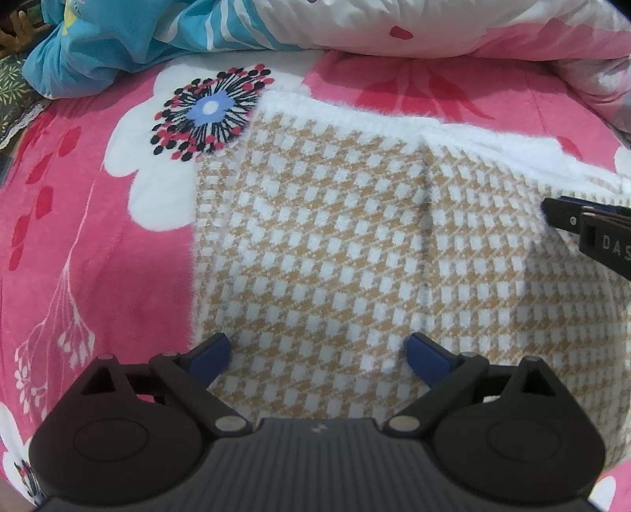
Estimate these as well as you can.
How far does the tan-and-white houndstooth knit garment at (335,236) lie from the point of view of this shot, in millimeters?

163

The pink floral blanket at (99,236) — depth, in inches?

8.3

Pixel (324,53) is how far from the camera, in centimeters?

23.9

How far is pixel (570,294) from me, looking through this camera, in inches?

5.2

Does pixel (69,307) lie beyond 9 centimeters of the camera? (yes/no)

yes

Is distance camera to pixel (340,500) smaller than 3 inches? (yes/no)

yes

